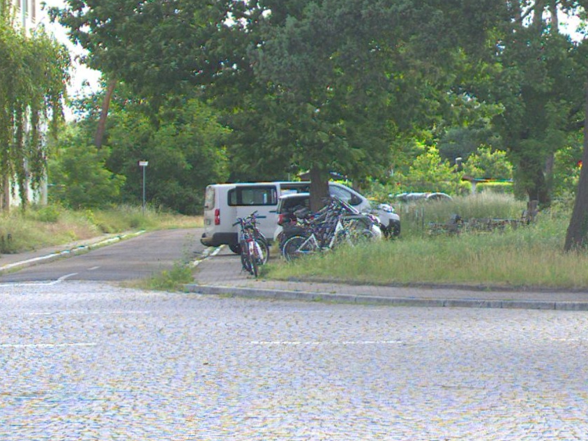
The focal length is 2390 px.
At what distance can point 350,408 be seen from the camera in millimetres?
16374

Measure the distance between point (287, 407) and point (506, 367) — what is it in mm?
3969

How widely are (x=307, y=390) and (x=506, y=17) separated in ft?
65.4

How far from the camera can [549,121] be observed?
250 feet

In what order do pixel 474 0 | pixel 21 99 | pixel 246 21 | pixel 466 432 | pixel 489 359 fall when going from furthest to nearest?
pixel 21 99 → pixel 246 21 → pixel 474 0 → pixel 489 359 → pixel 466 432

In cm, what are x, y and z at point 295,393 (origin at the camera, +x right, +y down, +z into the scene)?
(1, 127, 1764)

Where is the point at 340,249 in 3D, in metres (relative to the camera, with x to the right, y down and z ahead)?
(0.79, 0.49, 40.54)

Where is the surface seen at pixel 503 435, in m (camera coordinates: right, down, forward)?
(1.28, 1.30, 14.59)

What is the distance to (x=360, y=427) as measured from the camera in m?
15.1

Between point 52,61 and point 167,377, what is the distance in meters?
45.1

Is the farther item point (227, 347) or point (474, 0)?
point (474, 0)

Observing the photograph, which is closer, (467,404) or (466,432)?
(466,432)

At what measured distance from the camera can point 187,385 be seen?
18.3 m

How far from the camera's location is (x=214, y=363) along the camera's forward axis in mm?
20736

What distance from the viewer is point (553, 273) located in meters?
34.7

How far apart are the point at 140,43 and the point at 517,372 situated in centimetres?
3374

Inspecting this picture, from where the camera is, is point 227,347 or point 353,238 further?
point 353,238

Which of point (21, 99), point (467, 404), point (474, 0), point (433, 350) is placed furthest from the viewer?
point (21, 99)

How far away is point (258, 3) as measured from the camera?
51463mm

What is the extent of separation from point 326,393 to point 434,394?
0.82m

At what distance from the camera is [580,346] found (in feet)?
73.6

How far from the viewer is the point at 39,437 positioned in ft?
48.1

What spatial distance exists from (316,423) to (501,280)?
19.9 metres
